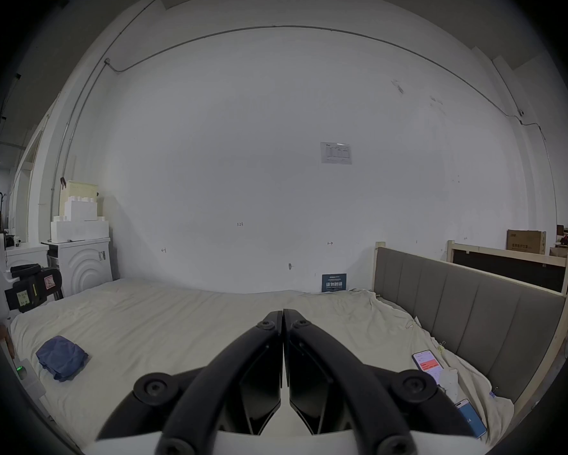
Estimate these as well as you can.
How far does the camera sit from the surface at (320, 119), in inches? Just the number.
47.1
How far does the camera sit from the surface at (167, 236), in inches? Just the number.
48.1
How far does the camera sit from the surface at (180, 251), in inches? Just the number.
48.0
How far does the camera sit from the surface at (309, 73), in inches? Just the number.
47.0
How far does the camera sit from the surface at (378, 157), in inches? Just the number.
47.0
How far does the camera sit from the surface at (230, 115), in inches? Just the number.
47.4
